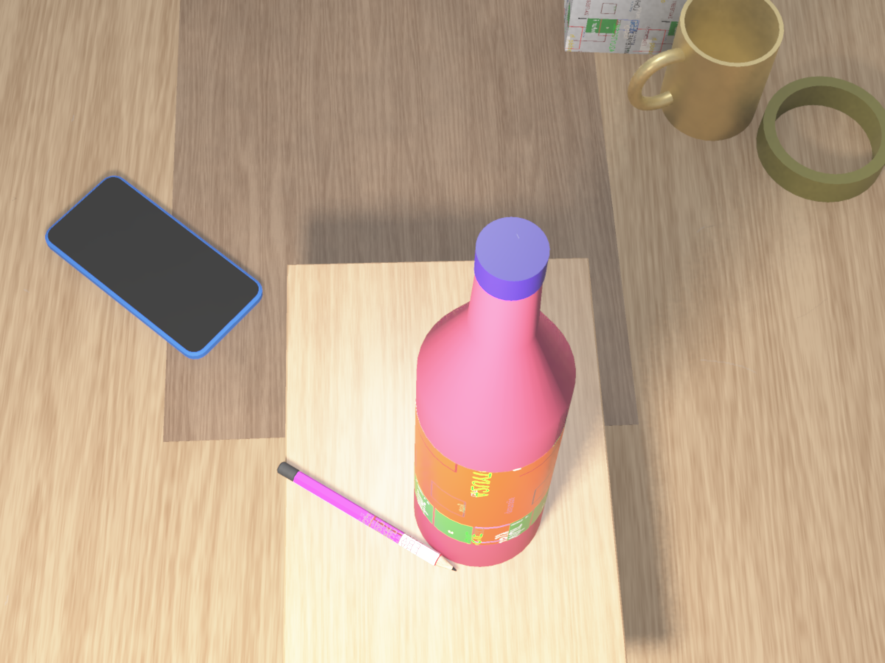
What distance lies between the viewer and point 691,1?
3.300 feet

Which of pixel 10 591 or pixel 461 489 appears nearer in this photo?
pixel 461 489

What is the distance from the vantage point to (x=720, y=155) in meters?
1.055

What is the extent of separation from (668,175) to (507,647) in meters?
0.388

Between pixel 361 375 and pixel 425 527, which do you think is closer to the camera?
pixel 425 527

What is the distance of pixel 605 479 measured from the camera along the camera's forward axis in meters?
0.868

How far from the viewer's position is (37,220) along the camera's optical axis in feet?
3.335

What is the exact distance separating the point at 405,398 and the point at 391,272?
8.8cm

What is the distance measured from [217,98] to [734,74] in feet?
1.214

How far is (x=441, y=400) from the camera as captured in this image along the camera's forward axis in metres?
0.674

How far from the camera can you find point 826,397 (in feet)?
3.183

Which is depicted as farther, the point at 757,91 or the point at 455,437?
the point at 757,91

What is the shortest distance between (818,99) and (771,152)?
74mm

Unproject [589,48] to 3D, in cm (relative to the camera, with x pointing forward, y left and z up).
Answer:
(108.9, -11.0, 21.2)

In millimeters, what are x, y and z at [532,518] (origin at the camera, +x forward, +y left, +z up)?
(803, -50, -103)

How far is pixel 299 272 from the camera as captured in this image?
92.7 cm

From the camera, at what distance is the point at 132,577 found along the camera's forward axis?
0.903 meters
